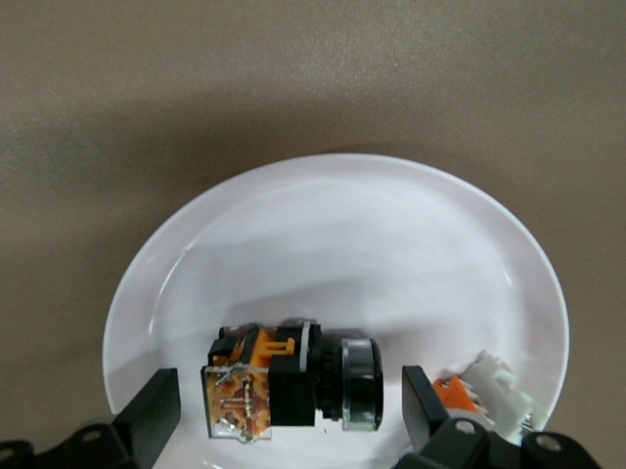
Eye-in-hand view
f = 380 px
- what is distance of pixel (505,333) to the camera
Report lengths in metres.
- Its depth is about 0.165 metres.
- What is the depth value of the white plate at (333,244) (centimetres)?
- 15.0 centimetres or so.
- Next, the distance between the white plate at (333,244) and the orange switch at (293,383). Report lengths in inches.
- ~2.1 inches
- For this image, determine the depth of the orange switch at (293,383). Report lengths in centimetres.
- Close to 13.8 centimetres.
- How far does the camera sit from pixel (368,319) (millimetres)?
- Looks like 163 millimetres.
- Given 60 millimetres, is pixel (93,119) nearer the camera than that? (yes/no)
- no
